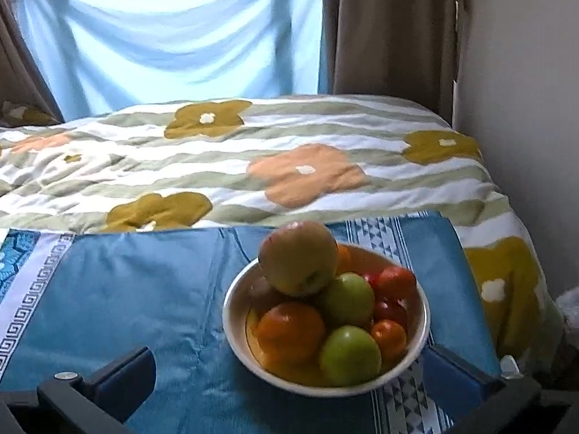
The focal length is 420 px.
If the gripper ignored the item closer to the image's top edge, which of the large apple located at 297,259 or the green apple located at 350,353 would it pick?
The green apple
Counting pixel rows from the top of the image, which of the large apple located at 297,259 or the green apple located at 350,353 has the higher row index?
The green apple
